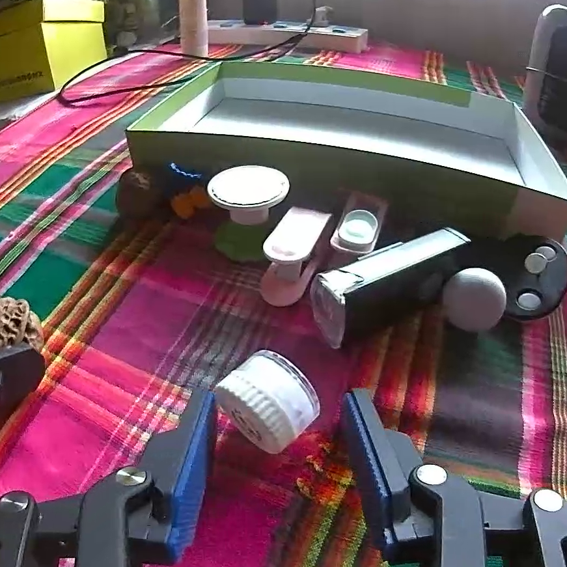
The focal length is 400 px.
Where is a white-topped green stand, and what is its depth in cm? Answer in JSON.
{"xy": [247, 207], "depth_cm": 15.2}
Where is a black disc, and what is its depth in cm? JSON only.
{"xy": [543, 271], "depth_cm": 14.2}
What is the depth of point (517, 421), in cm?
12.0
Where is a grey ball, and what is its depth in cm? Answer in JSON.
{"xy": [474, 299], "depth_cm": 13.6}
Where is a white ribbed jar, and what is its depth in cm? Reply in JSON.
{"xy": [268, 409], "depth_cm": 10.4}
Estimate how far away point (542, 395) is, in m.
0.127
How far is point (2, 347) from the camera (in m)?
0.121
